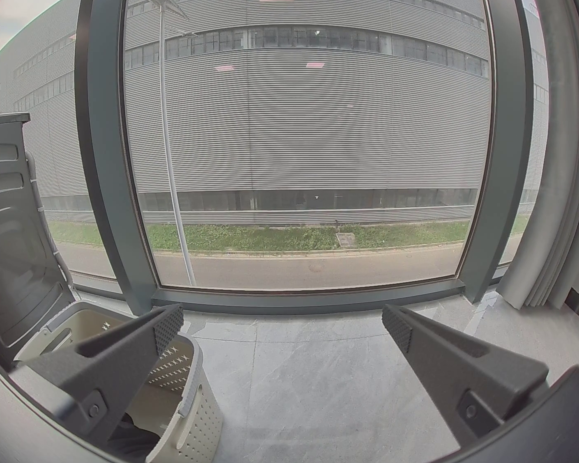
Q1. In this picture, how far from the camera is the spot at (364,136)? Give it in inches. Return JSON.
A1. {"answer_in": 25.0}

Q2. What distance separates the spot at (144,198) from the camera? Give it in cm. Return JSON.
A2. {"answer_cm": 68.8}

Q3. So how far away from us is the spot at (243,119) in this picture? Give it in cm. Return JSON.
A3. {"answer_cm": 59.2}

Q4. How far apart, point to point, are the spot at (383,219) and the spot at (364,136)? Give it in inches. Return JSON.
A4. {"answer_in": 12.5}

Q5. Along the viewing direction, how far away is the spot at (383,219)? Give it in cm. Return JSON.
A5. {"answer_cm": 77.3}

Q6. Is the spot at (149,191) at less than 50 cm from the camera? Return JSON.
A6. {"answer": false}

